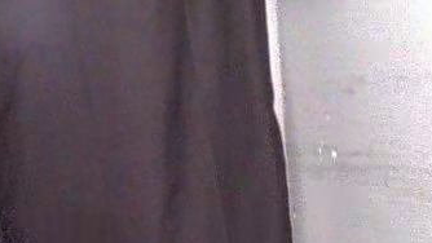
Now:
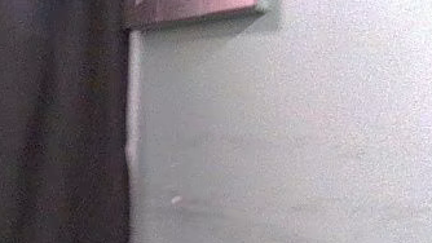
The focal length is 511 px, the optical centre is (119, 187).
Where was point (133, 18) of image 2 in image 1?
out of view
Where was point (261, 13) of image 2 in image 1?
out of view
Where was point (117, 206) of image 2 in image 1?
[270, 168]
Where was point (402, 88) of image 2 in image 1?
out of view
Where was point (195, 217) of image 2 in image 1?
[361, 170]
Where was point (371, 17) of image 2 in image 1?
out of view
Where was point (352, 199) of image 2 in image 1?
out of view
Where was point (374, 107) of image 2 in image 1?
out of view
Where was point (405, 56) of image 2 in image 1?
out of view
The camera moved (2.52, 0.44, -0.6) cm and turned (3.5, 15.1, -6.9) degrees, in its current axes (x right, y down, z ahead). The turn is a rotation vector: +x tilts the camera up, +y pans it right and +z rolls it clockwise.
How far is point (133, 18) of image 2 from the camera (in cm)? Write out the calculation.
In image 1: out of view, so can't triangulate
Depth: about 86.7 cm
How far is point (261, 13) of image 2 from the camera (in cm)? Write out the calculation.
In image 1: out of view, so can't triangulate
Depth: about 73.8 cm
